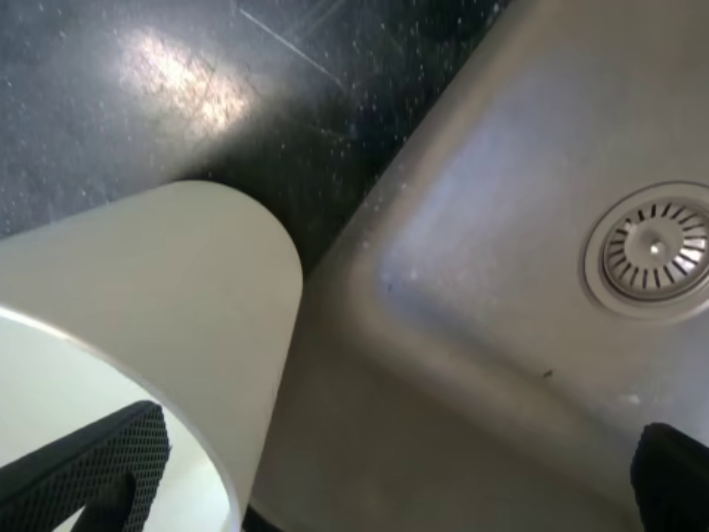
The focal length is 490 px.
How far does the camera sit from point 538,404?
0.172 metres

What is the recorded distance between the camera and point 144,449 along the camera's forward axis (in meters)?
0.095

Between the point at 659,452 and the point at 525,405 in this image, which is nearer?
the point at 659,452

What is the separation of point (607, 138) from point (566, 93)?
0.018m

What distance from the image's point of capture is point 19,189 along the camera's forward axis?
16.1cm

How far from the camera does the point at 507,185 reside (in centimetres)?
13.9

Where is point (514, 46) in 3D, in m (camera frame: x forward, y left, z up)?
(0.123, -0.042, 0.057)

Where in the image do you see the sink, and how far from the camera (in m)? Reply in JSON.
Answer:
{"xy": [550, 120], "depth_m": 0.129}

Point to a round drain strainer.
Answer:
[663,253]

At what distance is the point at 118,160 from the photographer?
151 mm

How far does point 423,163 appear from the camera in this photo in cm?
14.0

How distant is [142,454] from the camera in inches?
3.71

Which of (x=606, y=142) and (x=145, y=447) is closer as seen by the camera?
(x=145, y=447)

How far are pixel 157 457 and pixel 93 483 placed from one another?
0.021 metres

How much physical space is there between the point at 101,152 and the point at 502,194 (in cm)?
12.0

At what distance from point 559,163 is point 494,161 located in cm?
1.8

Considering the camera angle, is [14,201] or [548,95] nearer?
[548,95]

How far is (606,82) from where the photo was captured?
0.123m

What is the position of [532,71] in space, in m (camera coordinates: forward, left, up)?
(0.125, -0.047, 0.052)
